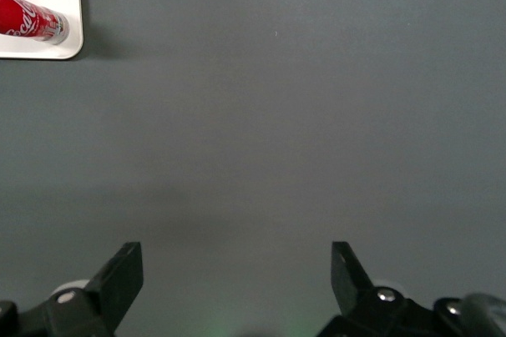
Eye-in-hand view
In my own camera frame, to point at the bottle I have to go up.
With the gripper as reference, the bottle sits to the left.
Only counting the approach direction, the bottle is forward of the fingertip plane by 24.1 cm.
